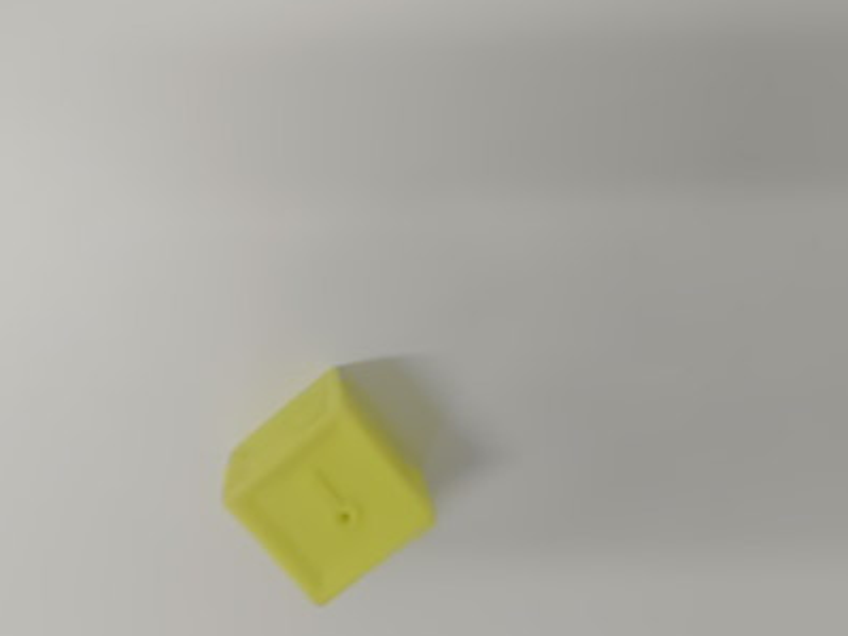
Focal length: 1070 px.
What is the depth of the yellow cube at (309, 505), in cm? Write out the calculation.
Actual size ~ 5.6 cm
Edge pixels: (262, 543), (390, 441)
Size in pixels = sqrt((390 - 262)**2 + (543 - 441)**2) = 164 px
Depth = focal length * actual size / size in pixels = 1070 * 5.6 / 164 = 36.5 cm
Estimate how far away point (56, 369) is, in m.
0.40
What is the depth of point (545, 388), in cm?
40.6
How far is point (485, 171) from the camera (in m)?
0.38
